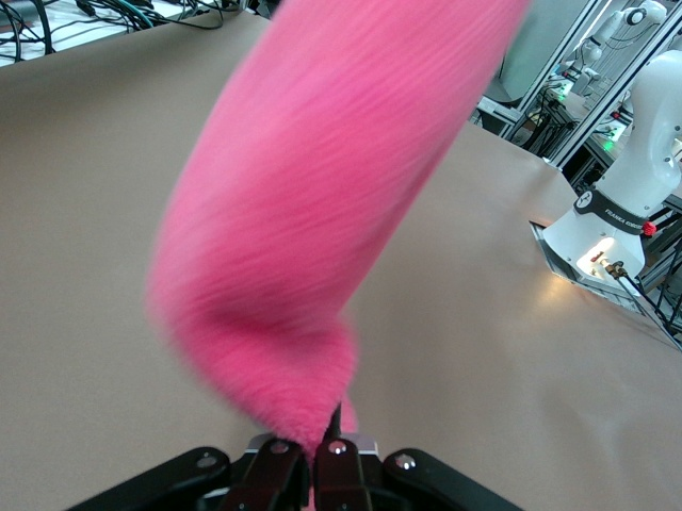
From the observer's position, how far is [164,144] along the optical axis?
0.584 metres

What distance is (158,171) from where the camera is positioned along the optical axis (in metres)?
0.530

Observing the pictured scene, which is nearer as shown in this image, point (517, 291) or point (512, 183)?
point (517, 291)

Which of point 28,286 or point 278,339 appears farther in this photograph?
point 28,286

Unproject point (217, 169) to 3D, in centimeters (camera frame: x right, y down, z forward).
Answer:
(-3.7, -2.6, 11.9)

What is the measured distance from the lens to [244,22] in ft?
4.042

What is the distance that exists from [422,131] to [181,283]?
85 millimetres

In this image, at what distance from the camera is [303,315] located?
136 mm

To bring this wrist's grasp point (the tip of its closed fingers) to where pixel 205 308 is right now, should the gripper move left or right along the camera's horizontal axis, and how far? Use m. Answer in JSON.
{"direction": "left", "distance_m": 0.033}

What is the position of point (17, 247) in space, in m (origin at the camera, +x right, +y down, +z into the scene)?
(-0.293, -0.011, 0.367)

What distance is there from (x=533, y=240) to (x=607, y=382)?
36.4cm

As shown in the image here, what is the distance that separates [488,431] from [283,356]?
37.0 centimetres

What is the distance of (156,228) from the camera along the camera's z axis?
454 mm

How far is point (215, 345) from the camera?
133 mm

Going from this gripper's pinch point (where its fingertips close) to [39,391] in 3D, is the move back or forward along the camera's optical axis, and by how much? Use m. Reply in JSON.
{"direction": "forward", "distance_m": 0.126}

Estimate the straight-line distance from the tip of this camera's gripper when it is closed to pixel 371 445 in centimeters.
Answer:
3.9

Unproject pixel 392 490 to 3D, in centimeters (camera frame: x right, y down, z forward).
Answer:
(1.3, 6.0, 10.6)

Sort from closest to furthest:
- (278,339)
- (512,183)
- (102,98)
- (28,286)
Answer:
(278,339), (28,286), (102,98), (512,183)

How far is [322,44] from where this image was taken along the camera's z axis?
110 mm

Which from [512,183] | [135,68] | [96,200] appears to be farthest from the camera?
[512,183]

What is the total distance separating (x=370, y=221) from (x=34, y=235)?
0.394 m

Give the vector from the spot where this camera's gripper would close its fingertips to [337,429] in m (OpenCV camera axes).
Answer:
(0.008, -0.006, -0.028)

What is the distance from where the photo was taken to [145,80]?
2.314 feet

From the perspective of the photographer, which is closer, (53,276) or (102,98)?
(53,276)

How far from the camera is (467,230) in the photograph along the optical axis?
2.561 feet

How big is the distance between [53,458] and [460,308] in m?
0.476

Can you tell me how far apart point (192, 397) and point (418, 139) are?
0.296 metres
